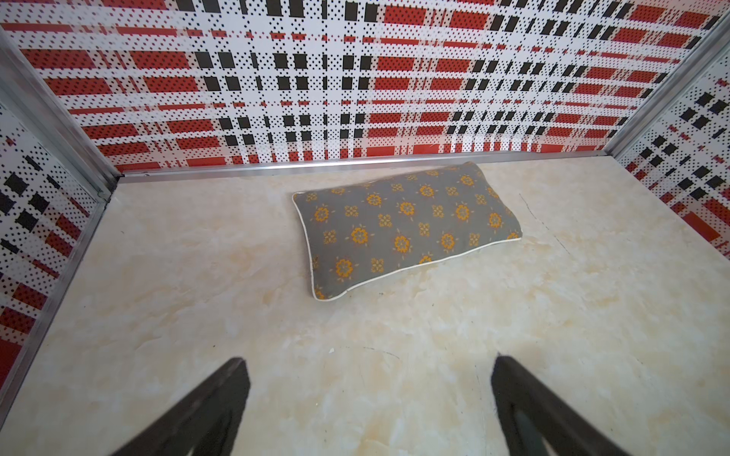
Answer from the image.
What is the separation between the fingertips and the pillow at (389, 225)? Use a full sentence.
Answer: The gap from the gripper tips to the pillow at (389, 225) is around 11.3 in.
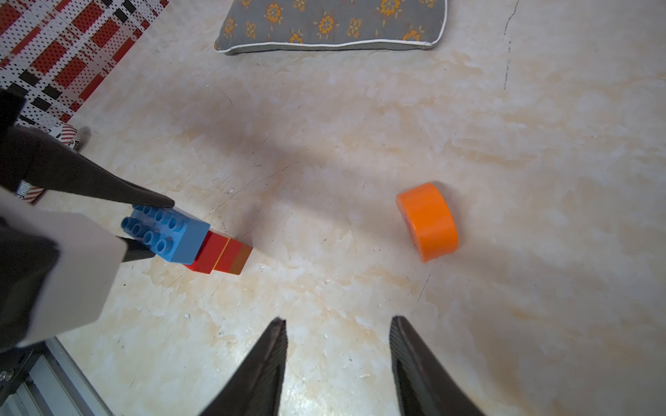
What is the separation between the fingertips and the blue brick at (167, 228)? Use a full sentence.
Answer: The gap from the gripper tips to the blue brick at (167, 228) is around 5.7 in.
